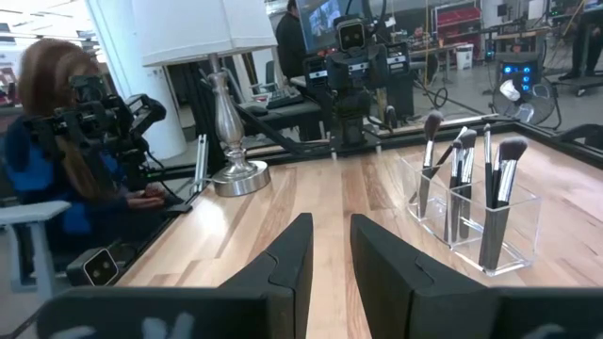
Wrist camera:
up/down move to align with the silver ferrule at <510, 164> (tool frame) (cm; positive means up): -4.9
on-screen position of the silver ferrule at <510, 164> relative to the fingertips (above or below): above
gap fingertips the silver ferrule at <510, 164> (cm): 29.2
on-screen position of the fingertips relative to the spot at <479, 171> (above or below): below
